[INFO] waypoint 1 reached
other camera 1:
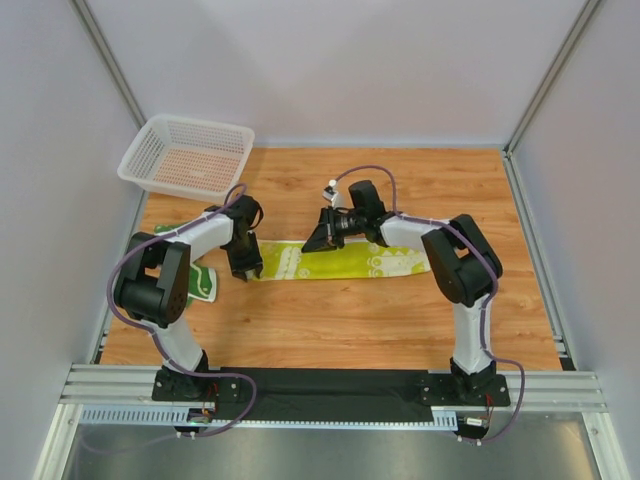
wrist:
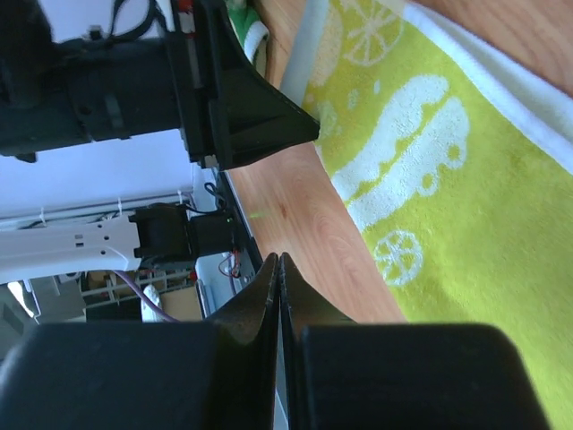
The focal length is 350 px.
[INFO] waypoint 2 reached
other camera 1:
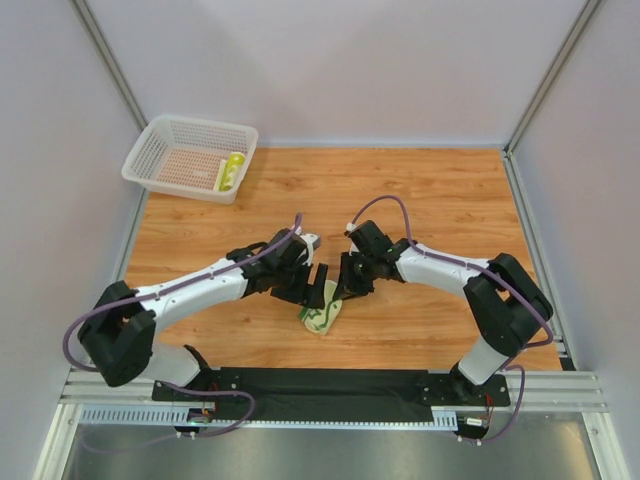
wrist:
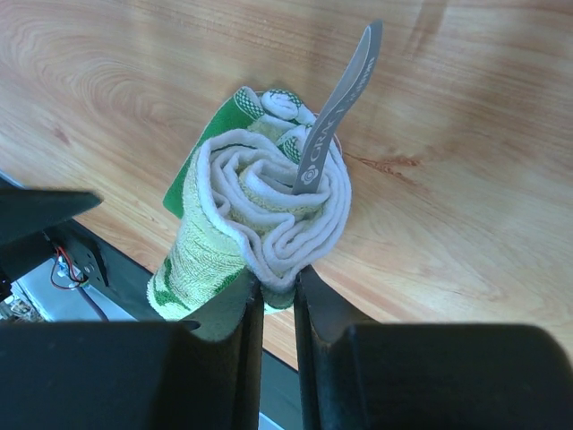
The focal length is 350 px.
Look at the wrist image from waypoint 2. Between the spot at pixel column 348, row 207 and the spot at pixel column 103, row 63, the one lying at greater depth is the spot at pixel column 103, row 63.
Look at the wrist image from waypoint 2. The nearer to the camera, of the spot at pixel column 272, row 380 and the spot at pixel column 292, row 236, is the spot at pixel column 292, row 236.
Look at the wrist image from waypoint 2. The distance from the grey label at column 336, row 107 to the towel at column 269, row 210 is 4.5 cm.
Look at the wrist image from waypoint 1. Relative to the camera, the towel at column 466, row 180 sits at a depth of 15.8 cm.
